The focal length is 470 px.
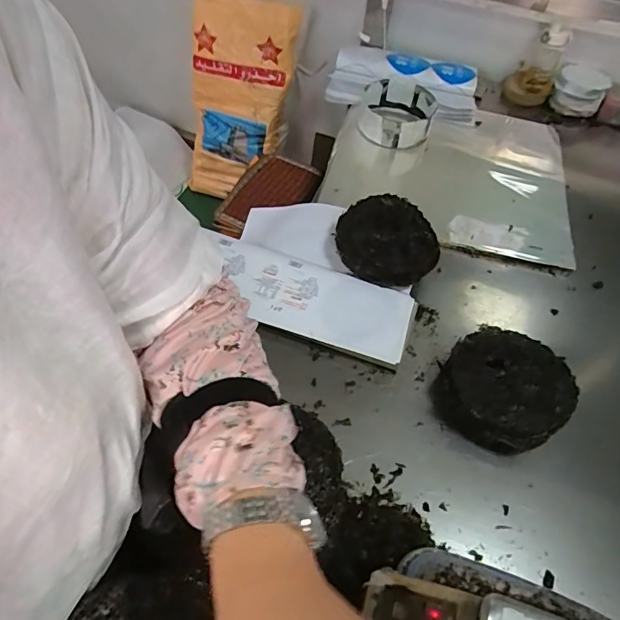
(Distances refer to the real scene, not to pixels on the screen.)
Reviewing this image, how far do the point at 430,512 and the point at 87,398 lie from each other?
2.133 feet

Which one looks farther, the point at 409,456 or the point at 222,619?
the point at 409,456

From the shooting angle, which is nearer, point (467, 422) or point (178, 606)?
point (178, 606)

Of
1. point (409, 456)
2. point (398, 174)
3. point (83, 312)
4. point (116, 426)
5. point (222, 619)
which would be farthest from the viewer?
point (398, 174)

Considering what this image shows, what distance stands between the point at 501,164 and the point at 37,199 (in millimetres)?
1261

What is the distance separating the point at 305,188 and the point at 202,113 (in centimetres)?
62.7

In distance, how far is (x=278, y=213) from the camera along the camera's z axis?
116.5cm

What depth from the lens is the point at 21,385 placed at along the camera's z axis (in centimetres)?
21.2

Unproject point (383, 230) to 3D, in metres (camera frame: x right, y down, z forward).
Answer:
(0.145, -0.156, 0.919)

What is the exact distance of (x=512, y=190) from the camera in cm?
126.4

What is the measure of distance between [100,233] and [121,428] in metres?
0.117

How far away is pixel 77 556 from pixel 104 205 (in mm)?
216

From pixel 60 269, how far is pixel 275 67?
5.151 feet

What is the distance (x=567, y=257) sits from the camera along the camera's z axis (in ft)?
3.580

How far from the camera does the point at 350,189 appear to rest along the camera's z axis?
4.747 feet

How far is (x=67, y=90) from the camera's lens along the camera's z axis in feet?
0.727

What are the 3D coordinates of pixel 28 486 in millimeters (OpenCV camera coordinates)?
(-139, 87, 231)

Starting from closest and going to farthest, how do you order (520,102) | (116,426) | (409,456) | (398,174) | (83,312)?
1. (83,312)
2. (116,426)
3. (409,456)
4. (398,174)
5. (520,102)

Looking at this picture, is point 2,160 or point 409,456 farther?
point 409,456

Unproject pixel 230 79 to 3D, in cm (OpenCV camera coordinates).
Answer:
(-27.8, -80.7, 163.5)

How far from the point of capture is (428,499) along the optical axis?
763mm

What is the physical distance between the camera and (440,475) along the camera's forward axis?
2.601 ft

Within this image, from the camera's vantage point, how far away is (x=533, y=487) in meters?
0.803
